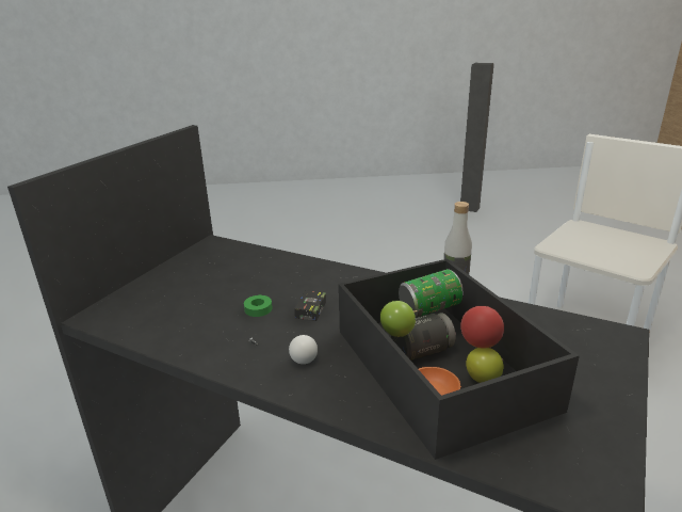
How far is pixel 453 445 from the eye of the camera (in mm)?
848

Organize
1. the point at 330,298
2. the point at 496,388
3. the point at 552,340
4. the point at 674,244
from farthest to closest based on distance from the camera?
the point at 674,244
the point at 330,298
the point at 552,340
the point at 496,388

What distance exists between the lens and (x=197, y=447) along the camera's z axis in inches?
70.15

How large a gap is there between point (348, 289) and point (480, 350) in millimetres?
286

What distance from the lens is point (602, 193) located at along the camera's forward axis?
7.787 feet

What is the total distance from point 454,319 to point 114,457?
3.269ft

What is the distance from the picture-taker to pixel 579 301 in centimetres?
273.8

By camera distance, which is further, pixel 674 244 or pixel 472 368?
pixel 674 244

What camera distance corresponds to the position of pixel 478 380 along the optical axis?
977 millimetres

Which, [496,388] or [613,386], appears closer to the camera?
[496,388]

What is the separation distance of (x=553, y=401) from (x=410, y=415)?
237 mm

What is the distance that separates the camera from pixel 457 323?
117.3 cm

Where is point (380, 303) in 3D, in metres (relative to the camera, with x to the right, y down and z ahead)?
(0.086, 0.103, 1.160)

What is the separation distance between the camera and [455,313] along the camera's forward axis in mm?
1189

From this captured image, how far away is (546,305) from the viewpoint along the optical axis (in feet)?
8.887

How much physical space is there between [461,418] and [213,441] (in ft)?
4.180

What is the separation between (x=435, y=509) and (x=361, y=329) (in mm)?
948

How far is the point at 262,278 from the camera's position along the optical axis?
1.377m

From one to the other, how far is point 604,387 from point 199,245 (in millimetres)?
1095

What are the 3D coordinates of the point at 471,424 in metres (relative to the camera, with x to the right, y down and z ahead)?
(0.203, 0.261, 0.844)

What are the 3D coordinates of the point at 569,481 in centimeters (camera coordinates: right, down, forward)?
(33.7, 33.3, 80.7)

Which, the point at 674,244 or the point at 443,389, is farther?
the point at 674,244

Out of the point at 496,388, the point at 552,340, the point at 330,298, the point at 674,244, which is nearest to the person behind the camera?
the point at 496,388
